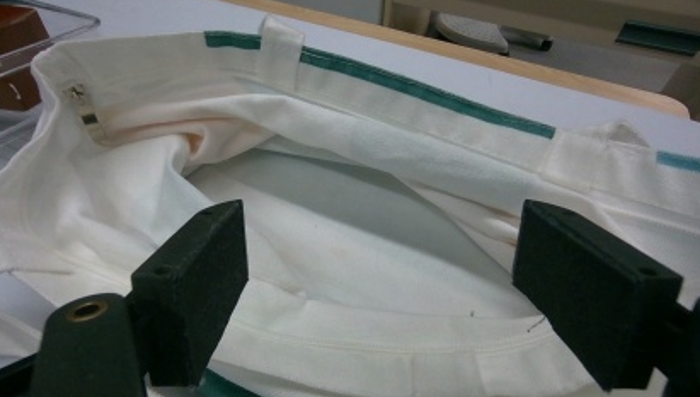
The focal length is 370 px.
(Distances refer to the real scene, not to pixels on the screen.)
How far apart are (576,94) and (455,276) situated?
0.27 metres

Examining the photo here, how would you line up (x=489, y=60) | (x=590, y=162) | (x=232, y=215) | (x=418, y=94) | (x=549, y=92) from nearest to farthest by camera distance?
(x=232, y=215)
(x=590, y=162)
(x=418, y=94)
(x=549, y=92)
(x=489, y=60)

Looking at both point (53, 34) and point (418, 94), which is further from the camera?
point (53, 34)

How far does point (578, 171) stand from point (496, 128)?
0.05 metres

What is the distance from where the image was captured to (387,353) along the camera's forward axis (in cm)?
15.2

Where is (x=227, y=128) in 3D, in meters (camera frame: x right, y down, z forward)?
(-0.082, -0.047, 0.246)

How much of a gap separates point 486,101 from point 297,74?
20.3 cm

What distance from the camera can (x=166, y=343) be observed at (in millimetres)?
66

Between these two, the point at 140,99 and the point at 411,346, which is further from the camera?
the point at 140,99

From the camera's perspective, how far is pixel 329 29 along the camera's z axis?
1.512ft

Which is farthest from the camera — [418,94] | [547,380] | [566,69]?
[566,69]

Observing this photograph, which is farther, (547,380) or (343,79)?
(343,79)

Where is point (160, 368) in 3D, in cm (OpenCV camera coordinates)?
(-3.4, 3.1, 6.7)

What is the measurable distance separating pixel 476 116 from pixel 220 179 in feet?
0.57

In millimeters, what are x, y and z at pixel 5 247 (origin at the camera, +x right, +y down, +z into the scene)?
(-153, 22, 163)

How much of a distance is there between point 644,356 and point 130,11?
0.60 m

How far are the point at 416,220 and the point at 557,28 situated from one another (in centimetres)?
132.3

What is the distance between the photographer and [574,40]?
1.23 meters

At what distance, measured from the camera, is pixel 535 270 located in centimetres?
9.3

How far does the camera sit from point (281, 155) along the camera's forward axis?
278 mm

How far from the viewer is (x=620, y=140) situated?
18.2cm

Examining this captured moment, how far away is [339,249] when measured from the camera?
0.22 metres

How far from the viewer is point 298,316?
0.17m
